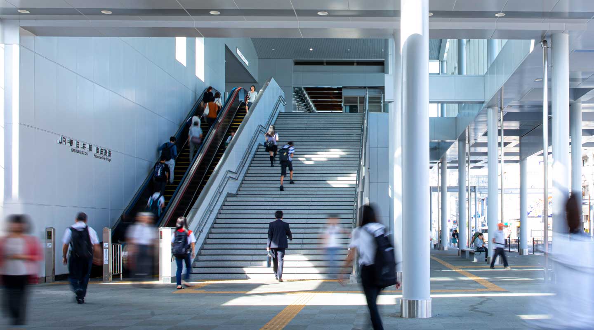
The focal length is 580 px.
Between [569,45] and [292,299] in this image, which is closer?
[292,299]

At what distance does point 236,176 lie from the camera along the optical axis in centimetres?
1719

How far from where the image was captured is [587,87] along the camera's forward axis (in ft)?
56.2

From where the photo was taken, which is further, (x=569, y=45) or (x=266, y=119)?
(x=266, y=119)

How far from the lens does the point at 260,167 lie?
61.4ft

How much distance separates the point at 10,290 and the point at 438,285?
7920 millimetres

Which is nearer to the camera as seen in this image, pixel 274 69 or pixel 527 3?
pixel 527 3

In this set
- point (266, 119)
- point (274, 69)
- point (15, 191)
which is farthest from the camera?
point (274, 69)

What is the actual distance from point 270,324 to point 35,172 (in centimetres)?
738

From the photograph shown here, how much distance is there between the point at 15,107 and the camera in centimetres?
1126

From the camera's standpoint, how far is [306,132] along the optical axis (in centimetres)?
2172

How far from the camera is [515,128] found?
23.4 m

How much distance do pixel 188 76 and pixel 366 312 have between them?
1711cm

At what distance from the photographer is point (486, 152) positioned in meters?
31.3

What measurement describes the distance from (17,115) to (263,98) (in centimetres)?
1164

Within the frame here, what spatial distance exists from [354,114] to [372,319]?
18.4m

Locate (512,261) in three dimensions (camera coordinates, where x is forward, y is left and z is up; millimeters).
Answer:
(20109, -7473, -3333)

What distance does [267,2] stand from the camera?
32.9ft

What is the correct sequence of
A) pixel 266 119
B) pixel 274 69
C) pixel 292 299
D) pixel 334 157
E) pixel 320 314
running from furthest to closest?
pixel 274 69 > pixel 266 119 > pixel 334 157 > pixel 292 299 > pixel 320 314

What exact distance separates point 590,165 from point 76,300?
29455 millimetres

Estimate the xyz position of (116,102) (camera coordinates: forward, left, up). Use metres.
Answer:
(16.08, 5.00, 1.73)

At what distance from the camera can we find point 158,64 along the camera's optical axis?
63.7 ft

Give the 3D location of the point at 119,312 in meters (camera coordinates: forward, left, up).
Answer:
(8.02, 2.46, -2.03)
